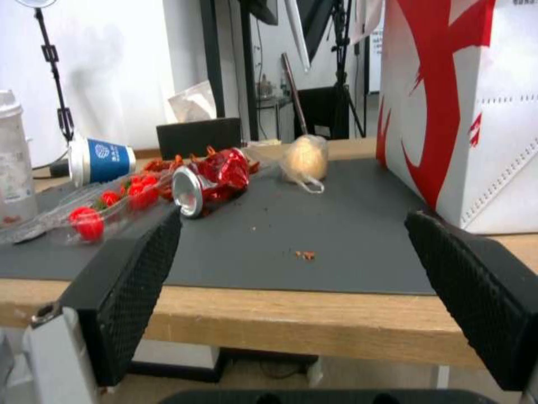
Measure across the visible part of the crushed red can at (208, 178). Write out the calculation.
Real size ≈ 13.4 cm
Opposite edges: (174, 200), (245, 157)
Apparent size = √((245 − 174)² + (200 − 157)²) = 83 px
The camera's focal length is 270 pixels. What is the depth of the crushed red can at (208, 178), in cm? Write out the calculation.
Depth = focal length × real size / apparent size = 270 × 13.4 / 83 = 43.6 cm
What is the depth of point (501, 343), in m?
0.07
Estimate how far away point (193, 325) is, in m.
0.21
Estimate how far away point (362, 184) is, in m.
0.42
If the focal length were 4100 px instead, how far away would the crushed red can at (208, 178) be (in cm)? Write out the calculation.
Depth = focal length × real size / apparent size = 4100 × 13.4 / 83 = 661.9 cm
